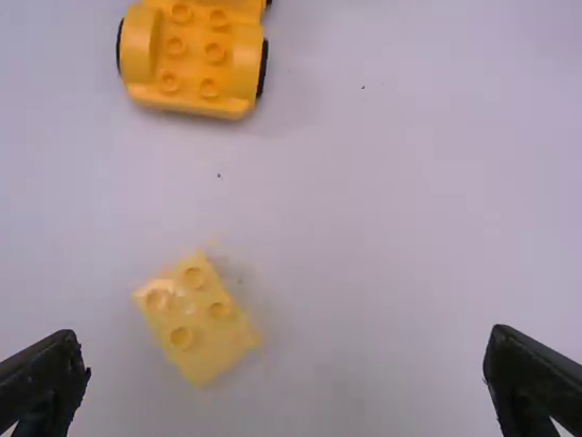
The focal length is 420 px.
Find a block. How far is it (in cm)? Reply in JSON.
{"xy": [203, 331], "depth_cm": 15.9}
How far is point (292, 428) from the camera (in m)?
0.178
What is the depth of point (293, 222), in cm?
19.2
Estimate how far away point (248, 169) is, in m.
0.192
